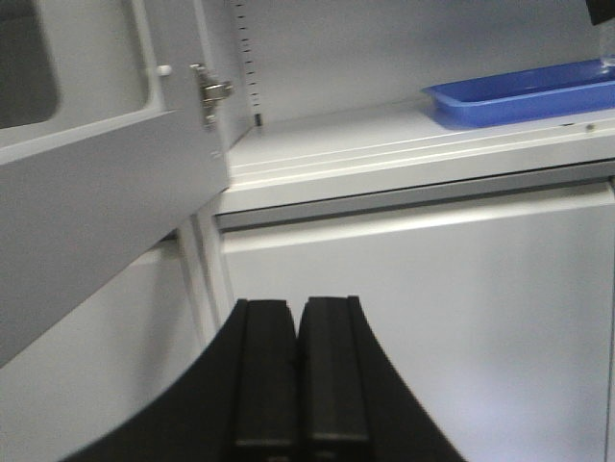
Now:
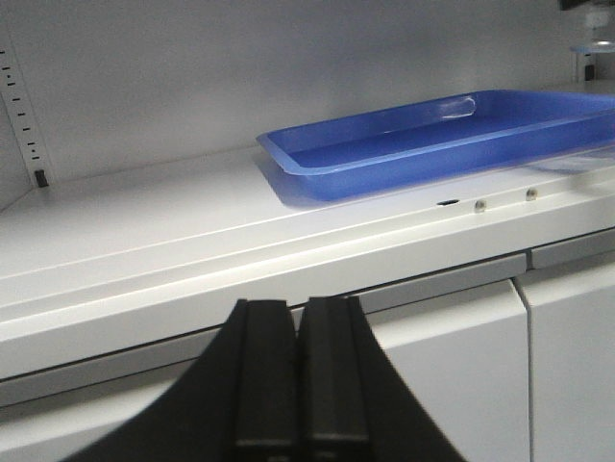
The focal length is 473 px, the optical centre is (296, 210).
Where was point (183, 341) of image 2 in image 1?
[388, 194]
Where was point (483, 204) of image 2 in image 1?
[593, 126]
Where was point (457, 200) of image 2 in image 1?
[574, 123]
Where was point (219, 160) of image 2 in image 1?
[389, 108]
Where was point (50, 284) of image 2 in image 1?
[311, 162]
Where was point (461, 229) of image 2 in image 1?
[574, 139]
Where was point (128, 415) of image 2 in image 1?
[353, 234]
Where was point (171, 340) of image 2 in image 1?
[381, 193]
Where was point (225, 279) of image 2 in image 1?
[414, 161]
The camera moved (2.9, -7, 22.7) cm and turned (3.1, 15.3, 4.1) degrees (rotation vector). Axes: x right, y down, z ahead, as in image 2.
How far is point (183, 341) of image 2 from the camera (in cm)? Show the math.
Match in image 1: (388, 194)
Lens distortion: small
Corrected for the turn = (388, 194) rotated by (-3.1, -15.3, -4.1) degrees = (260, 218)
Disparity in y = 218 − 341 = -123 px
Pixels from centre = 218 − 210 = 8 px
Depth = (focal length × move down − pixels from centre × move ahead) ÷ disparity = (473 × (-7) − 8 × 22.7) ÷ (-123) = (-3311 − 181.6) ÷ (-123) = -3492.6 ÷ (-123) = 28.4 cm
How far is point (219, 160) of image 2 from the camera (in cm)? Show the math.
Match in image 1: (389, 108)
Lens distortion: small
Corrected for the turn = (389, 108) rotated by (-3.1, -15.3, -4.1) degrees = (255, 134)
Disparity in x = 255 − 219 = 36 px
Pixels from centre = 255 − 296 = -41 px
Depth = (focal length × move right − pixels from centre × move ahead) ÷ disparity = (473 × 2.9 − (-41) × 22.7) ÷ 36 = (1371.7 − (-930.7)) ÷ 36 = 2302.4 ÷ 36 = 64.0 cm
